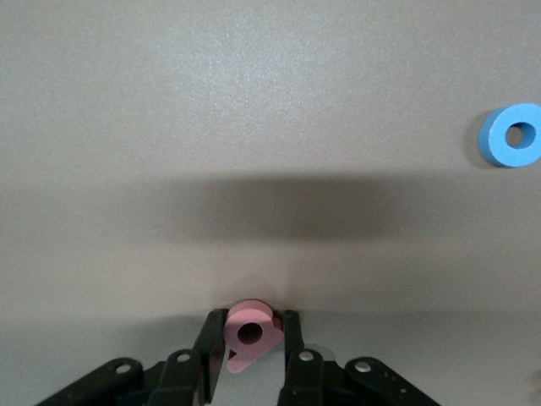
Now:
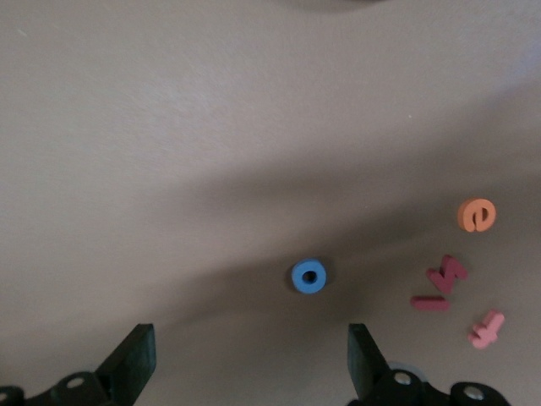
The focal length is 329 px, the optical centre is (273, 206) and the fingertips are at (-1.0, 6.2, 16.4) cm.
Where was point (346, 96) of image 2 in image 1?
out of view
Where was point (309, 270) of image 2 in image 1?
[519, 122]
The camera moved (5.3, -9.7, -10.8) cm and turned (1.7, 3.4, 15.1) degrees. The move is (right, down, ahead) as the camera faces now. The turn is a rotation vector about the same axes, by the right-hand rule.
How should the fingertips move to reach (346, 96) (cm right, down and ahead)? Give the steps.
Match in image 1: out of view, so can't triangulate
Estimated depth ≈ 22.6 cm
Right of the camera = (x - centre x) · depth / focal length = (346 - 273) · 22.6 / 329 = 5.0 cm
Down from the camera = (y - centre y) · depth / focal length = (96 - 206) · 22.6 / 329 = -7.6 cm
From the fingertips = (right, down, depth) - fingertips = (5.0, -7.6, 22.6) - (-1.0, 6.2, 16.4) = (6.0, -13.8, 6.2) cm
Would the fingertips close on that exact spot? no
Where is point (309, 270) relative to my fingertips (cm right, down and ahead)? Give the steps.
Match in image 1: (519, 122)
Lens distortion: small
Corrected for the turn = (519, 122) rotated by (-1.7, -3.4, -15.1) degrees = (461, 80)
Shift in y = 80 - 270 = -190 px
Pixels from centre = 80 - 206 = -126 px
Depth = (focal length · move down - pixels from centre · move ahead) / shift = (329 · (-9.7) - (-126) · (-10.8)) / (-190) = (-3191.3 - 1360.8) / (-190) = -4552.1 / (-190) = 24.0 cm
Right of the camera = (x - centre x) · depth / focal length = (309 - 273) · 24.0 / 329 = 2.6 cm
Down from the camera = (y - centre y) · depth / focal length = (270 - 206) · 24.0 / 329 = 4.7 cm
From the fingertips = (right, down, depth) - fingertips = (2.6, 4.7, 24.0) - (-1.0, 6.2, 16.4) = (3.6, -1.5, 7.6) cm
Would the fingertips close on that exact spot? no
